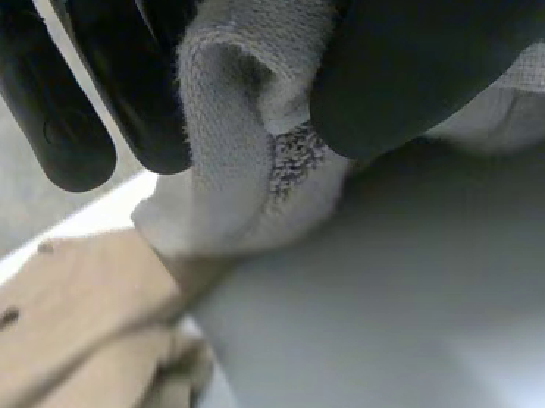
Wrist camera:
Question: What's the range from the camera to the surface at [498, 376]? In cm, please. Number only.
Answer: 17.0

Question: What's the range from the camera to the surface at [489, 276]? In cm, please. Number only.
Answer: 20.7

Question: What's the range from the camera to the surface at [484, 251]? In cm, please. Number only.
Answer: 21.9

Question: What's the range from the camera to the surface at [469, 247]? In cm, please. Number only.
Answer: 22.4

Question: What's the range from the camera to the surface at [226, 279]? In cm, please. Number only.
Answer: 27.6

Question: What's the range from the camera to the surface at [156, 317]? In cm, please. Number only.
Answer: 26.4

